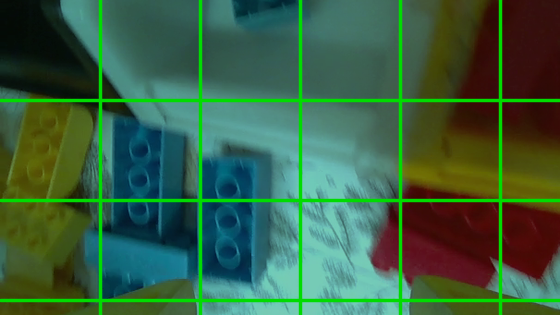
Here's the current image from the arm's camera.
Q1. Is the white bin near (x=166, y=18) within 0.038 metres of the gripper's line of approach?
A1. No

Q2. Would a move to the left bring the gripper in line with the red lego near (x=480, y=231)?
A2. No

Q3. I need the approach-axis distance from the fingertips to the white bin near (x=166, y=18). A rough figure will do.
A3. The white bin near (x=166, y=18) lies ahead of the gripper tips, along the gripper axis, by 0.11 metres.

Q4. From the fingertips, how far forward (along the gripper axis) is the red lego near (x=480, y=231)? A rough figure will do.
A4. The along-axis distance from the fingertips to the red lego near (x=480, y=231) works out to 0.05 metres.

